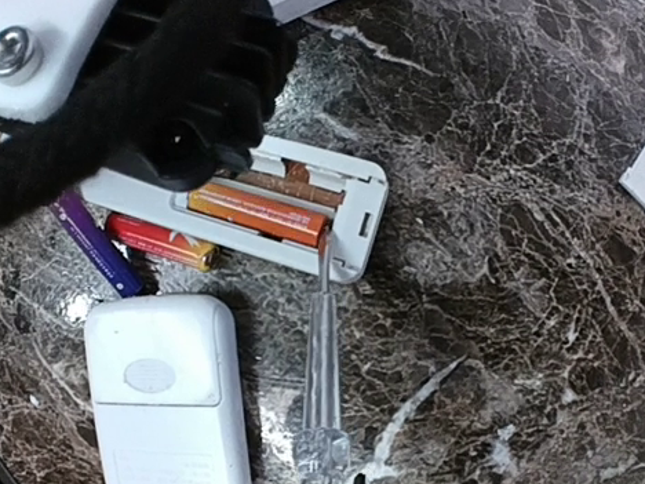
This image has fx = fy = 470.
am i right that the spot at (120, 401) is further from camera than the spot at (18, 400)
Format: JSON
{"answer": false}
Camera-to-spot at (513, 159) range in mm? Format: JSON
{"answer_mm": 148}
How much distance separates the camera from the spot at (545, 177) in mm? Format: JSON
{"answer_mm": 146}
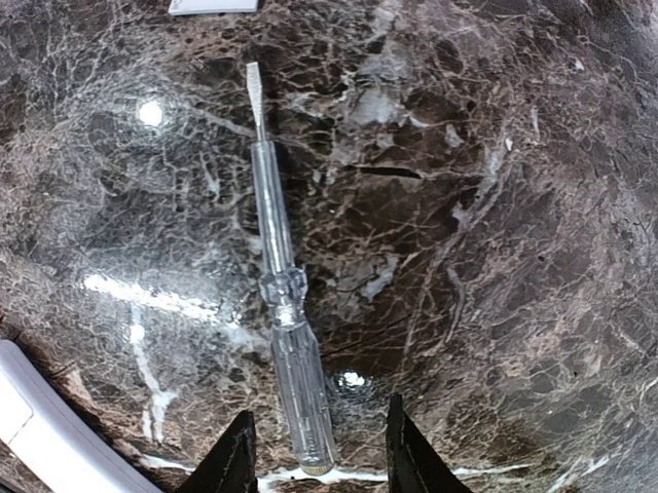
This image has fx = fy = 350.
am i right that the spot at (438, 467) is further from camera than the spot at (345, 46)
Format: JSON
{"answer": false}
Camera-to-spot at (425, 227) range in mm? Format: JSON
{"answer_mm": 100}
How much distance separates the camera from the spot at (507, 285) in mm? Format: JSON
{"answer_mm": 104}
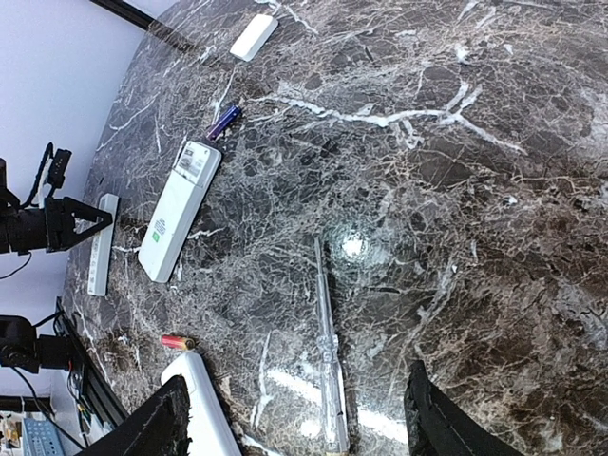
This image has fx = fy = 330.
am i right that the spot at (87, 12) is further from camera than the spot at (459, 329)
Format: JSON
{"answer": true}
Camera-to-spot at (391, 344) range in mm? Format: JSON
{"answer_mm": 158}
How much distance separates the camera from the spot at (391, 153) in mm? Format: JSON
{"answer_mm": 182}
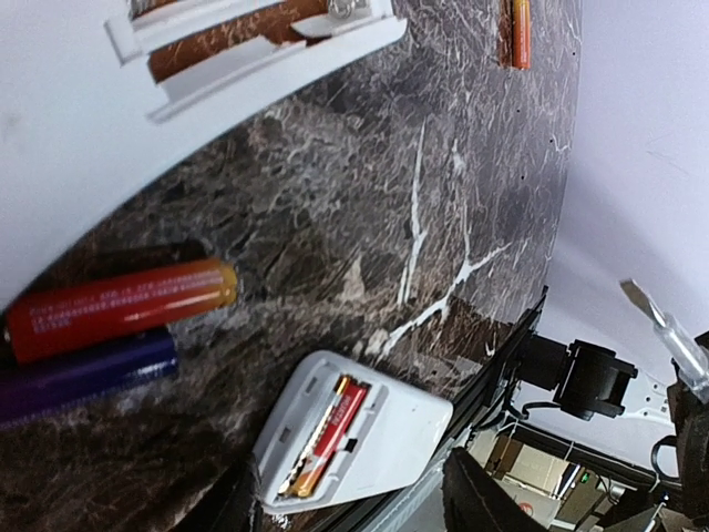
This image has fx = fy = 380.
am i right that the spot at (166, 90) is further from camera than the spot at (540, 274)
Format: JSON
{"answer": false}
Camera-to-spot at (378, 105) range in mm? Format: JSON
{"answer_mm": 104}
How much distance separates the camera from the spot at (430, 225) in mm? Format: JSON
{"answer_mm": 152}
